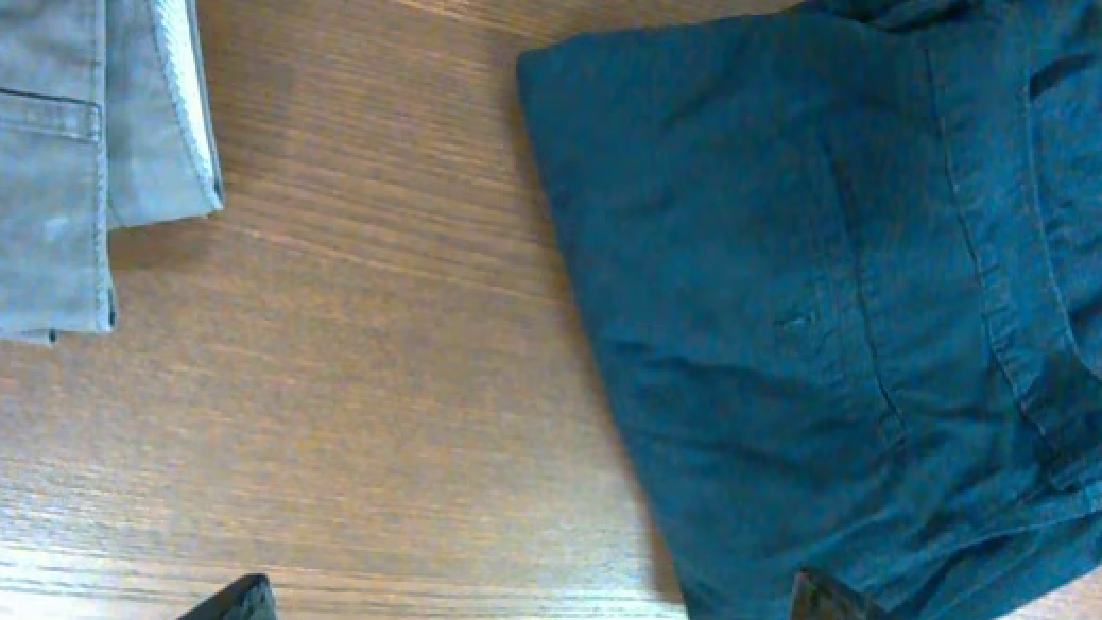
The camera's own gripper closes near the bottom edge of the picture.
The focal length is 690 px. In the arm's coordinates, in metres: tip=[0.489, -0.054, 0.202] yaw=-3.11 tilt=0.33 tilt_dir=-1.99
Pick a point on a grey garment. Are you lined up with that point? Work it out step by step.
Grey garment: pixel (35, 128)
Spot straight below the gripper: (465, 363)
Error right in the picture ~ -0.141 m
Error up in the picture ~ 0.088 m
Picture right, in the arm's axes = (cos(yaw), sin(yaw)) = (cos(-3.11), sin(-3.11)) = (-1.000, -0.032)
Picture up, in the arm's axes = (-sin(yaw), cos(yaw)) = (0.032, -1.000)
Move = error right * picture right + error up * picture up = -0.141 * (-1.000, -0.032) + 0.088 * (0.032, -1.000) = (0.144, -0.083) m
Goal = tip + move = (0.489, -0.054) + (0.144, -0.083) = (0.633, -0.137) m
Distance to move = sqrt(0.144**2 + (-0.083)**2) = 0.166 m
Lined up (within 0.02 m)? 0.166 >= 0.02, so no
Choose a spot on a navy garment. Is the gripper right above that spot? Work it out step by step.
Navy garment: pixel (850, 183)
Spot straight below the gripper: (465, 363)
Error right in the picture ~ 0.162 m
Error up in the picture ~ 0.080 m
Picture right, in the arm's axes = (cos(yaw), sin(yaw)) = (cos(-3.11), sin(-3.11)) = (-1.000, -0.032)
Picture up, in the arm's axes = (-sin(yaw), cos(yaw)) = (0.032, -1.000)
Move = error right * picture right + error up * picture up = 0.162 * (-1.000, -0.032) + 0.080 * (0.032, -1.000) = (-0.159, -0.085) m
Goal = tip + move = (0.489, -0.054) + (-0.159, -0.085) = (0.330, -0.139) m
Distance to move = sqrt((-0.159)**2 + (-0.085)**2) = 0.180 m
Lined up (within 0.02 m)? 0.180 >= 0.02, so no
